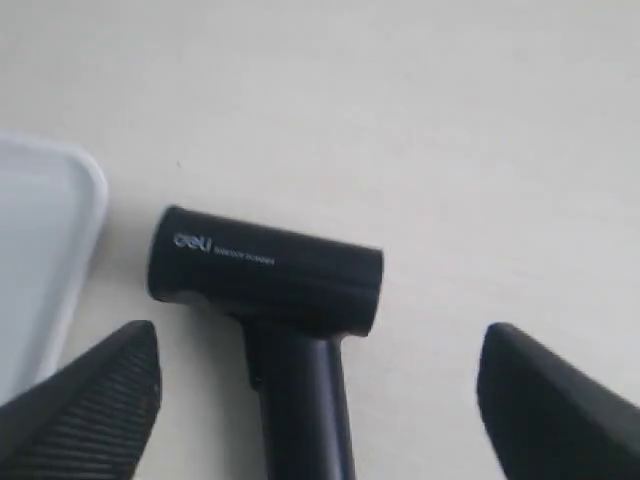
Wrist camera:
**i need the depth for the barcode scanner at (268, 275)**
20.8 centimetres

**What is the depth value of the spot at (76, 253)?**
28.0 centimetres

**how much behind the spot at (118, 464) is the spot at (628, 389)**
16.2 centimetres

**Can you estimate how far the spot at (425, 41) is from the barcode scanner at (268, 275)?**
20.2 centimetres

